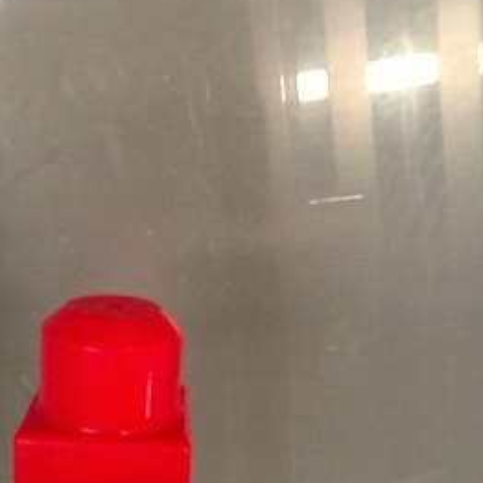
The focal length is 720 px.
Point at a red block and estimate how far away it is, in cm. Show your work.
Pixel: (104, 452)
Edges: (15, 463), (190, 463)
Span in pixels = 190 − 15 = 175 px
Actual span ≈ 3.0 cm
Depth = focal length × actual span ÷ span in pixels = 720 × 3.0 ÷ 175 = 12.3 cm
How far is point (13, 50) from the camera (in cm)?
19.8
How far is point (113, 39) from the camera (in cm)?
19.8
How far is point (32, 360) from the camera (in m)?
0.22
